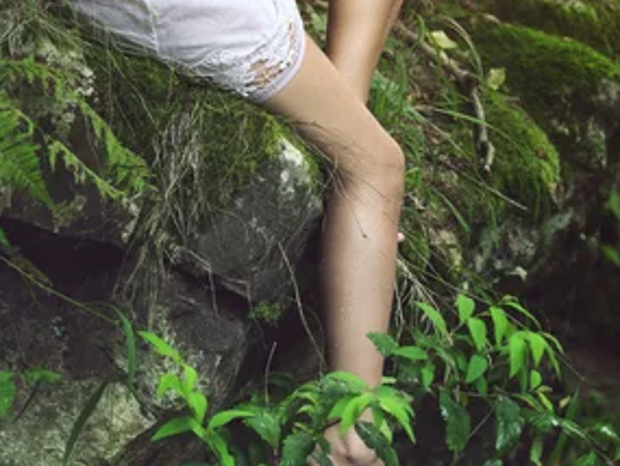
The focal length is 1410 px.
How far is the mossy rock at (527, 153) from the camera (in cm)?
424.6
